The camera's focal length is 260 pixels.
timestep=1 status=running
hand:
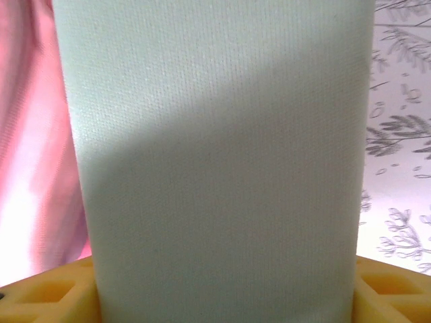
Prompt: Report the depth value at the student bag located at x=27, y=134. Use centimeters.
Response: 15.9 centimetres

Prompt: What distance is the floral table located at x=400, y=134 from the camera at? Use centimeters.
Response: 17.3 centimetres

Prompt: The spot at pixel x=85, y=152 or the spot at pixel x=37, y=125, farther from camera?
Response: the spot at pixel x=37, y=125

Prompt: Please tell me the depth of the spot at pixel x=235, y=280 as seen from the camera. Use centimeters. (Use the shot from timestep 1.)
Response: 6.4 centimetres

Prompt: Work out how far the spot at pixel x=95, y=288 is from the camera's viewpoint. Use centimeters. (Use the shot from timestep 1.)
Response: 6.6 centimetres

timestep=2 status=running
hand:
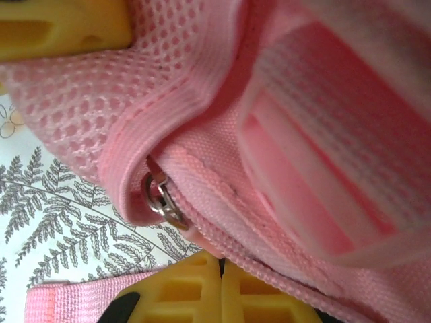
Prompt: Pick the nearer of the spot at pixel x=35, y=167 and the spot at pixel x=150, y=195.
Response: the spot at pixel x=150, y=195

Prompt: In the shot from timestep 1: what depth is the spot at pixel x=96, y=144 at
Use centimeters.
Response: 5.9 centimetres

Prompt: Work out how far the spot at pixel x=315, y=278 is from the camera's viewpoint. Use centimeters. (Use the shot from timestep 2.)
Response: 5.3 centimetres

